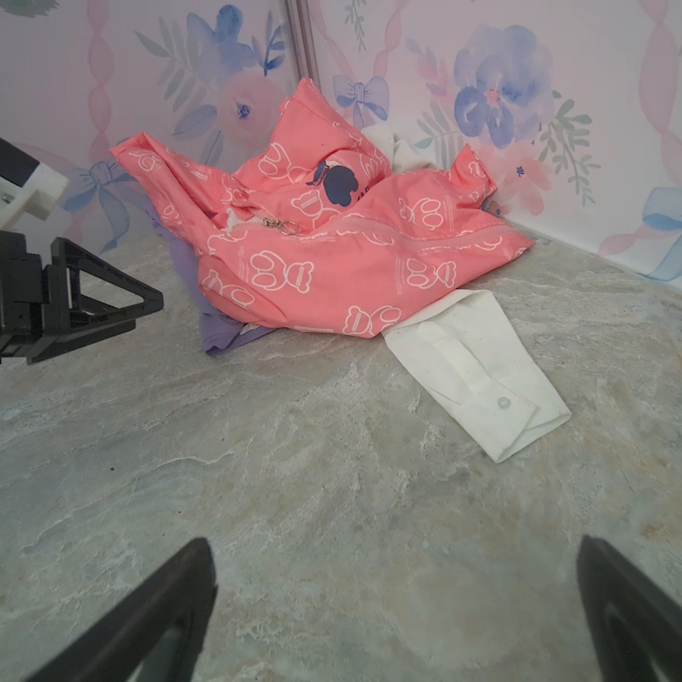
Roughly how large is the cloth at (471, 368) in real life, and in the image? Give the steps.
True span ≈ 17.5 cm
Edge pixels: (430, 305), (523, 446)
Apparent span = √((523 - 430)² + (446 - 305)²) = 169 px
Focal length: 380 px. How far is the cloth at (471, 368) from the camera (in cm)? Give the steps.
Depth = focal length × true span / apparent span = 380 × 17.5 / 169 = 39.3 cm
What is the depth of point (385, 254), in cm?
41.6
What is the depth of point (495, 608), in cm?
27.0
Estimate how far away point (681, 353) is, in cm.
40.5
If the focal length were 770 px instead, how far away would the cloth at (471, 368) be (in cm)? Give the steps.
Depth = focal length × true span / apparent span = 770 × 17.5 / 169 = 79.7 cm
